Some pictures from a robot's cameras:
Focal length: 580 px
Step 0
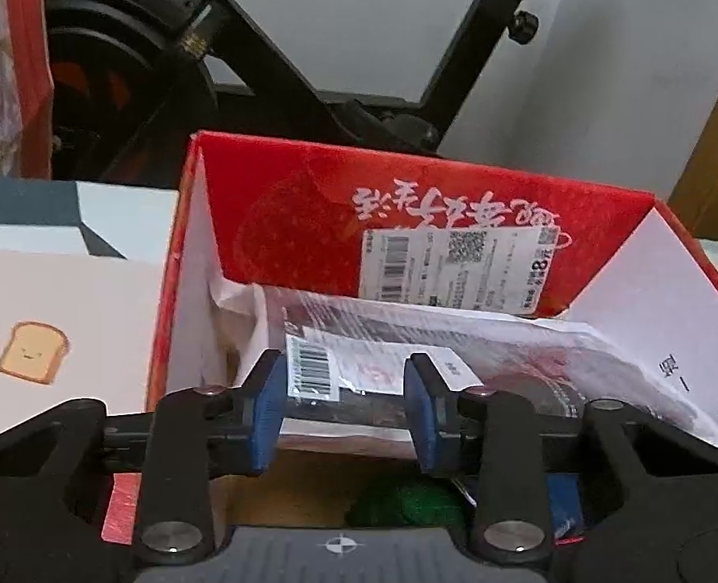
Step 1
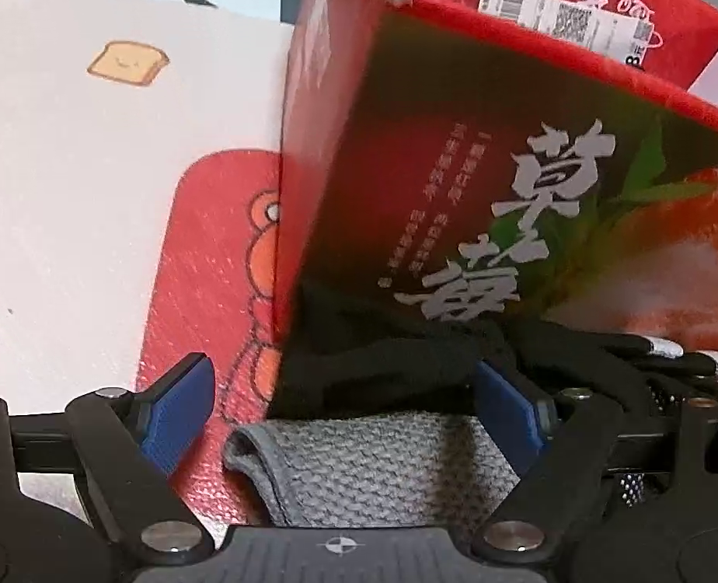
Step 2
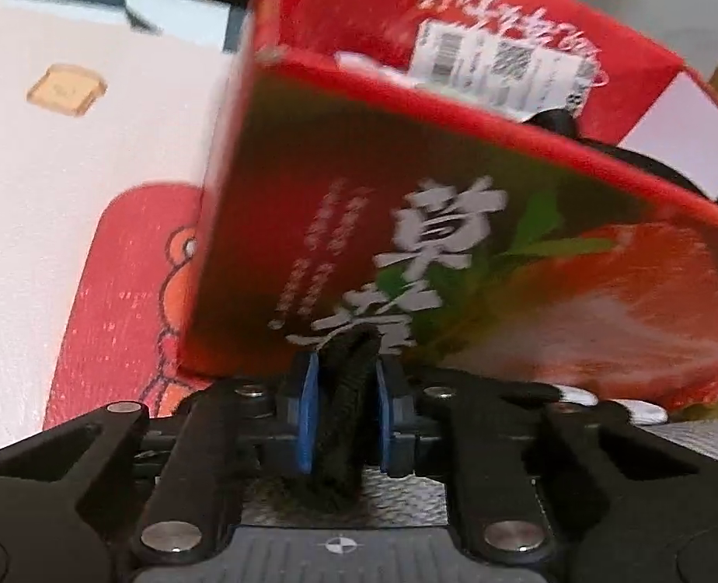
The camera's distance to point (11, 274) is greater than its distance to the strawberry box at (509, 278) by 28 mm.
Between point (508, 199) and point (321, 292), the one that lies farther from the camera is point (321, 292).
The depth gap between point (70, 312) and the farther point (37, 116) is 57 mm.
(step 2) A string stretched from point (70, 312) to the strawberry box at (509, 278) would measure 158 mm.
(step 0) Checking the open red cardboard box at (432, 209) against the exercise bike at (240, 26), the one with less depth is the open red cardboard box.
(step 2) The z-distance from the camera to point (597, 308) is 186 mm.
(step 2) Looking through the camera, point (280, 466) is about 93 mm away.
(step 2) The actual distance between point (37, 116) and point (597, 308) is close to 276 mm.
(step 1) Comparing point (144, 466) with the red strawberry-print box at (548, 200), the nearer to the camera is point (144, 466).
